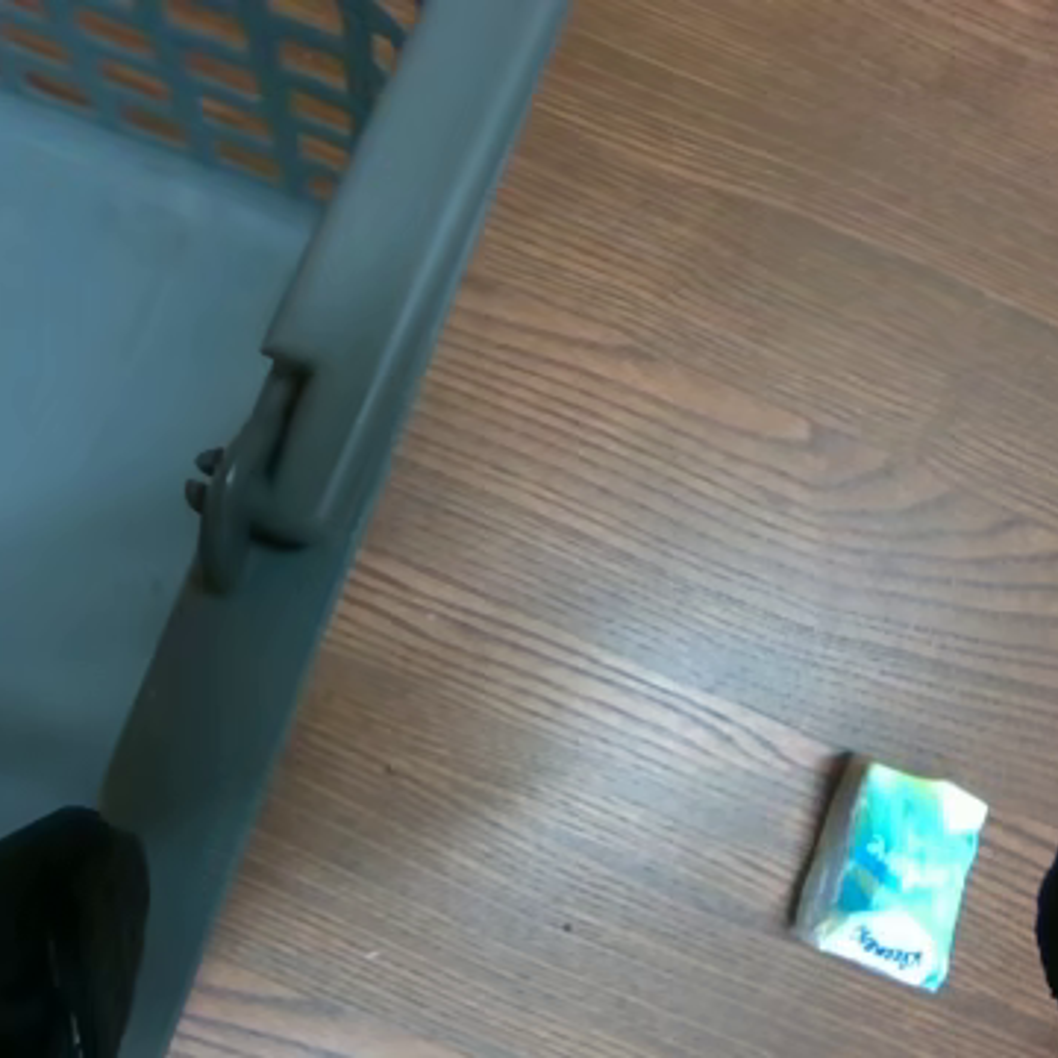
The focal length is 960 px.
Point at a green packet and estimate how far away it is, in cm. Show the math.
Position in the image: (894, 850)
Opposite edges: (863, 964), (919, 778)
Size in pixels = √((919 - 863)² + (964 - 778)²) = 194 px
Real size ≈ 7.1 cm
Distance from the camera = focal length · real size / size in pixels = 960 · 7.1 / 194 = 35.1 cm
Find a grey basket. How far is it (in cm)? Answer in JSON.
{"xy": [60, 233], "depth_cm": 37.9}
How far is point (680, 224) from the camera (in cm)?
41.2
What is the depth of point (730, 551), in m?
0.395
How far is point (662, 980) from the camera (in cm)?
36.9
